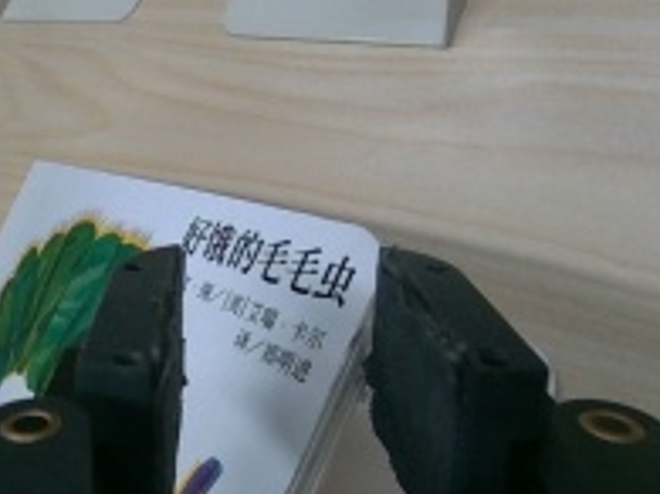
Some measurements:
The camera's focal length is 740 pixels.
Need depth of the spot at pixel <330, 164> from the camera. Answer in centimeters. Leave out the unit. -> 21.3
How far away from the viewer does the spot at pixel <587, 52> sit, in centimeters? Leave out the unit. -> 19.1
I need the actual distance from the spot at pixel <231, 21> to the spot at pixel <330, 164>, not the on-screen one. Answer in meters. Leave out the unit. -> 0.072
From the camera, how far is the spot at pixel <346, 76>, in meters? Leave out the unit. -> 0.220
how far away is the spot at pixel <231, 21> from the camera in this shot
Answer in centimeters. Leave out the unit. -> 24.8
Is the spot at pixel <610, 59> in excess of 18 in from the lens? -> no
